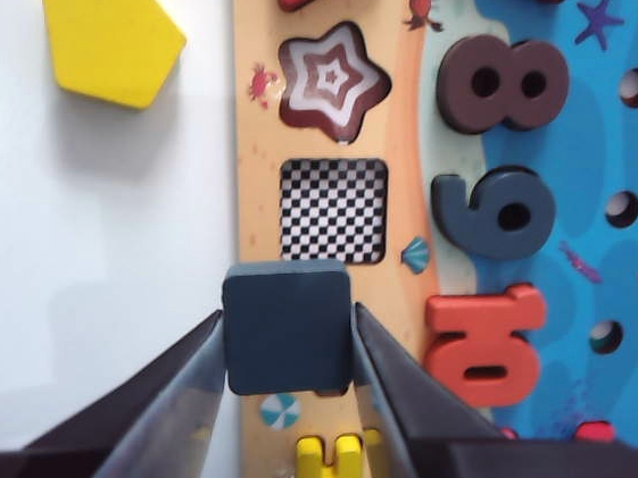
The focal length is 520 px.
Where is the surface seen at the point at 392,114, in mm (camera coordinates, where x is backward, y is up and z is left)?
(-163, 40, -23)

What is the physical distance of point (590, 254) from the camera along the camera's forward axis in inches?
6.97

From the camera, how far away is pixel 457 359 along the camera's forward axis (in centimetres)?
17.7

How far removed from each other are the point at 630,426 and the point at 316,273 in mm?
154

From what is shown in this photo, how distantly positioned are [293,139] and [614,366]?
14.0 cm

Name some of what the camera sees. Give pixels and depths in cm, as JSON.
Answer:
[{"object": "star-shaped cut-out", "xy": [333, 80], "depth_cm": 16.3}, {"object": "cube", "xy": [287, 327], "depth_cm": 11.5}]

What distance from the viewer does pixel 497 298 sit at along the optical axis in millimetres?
174

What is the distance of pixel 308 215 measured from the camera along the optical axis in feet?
0.56

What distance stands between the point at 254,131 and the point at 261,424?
0.329ft

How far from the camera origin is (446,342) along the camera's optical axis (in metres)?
0.18

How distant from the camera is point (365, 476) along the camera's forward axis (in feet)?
0.62

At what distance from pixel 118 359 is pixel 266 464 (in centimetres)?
6.4

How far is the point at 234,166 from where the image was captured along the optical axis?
0.17 m

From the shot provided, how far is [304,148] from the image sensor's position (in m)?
0.16

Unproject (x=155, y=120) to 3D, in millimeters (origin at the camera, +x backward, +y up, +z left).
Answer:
(-158, 36, 50)

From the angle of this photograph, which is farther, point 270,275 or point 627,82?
point 627,82

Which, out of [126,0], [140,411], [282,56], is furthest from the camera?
[282,56]

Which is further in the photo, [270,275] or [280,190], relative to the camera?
[280,190]
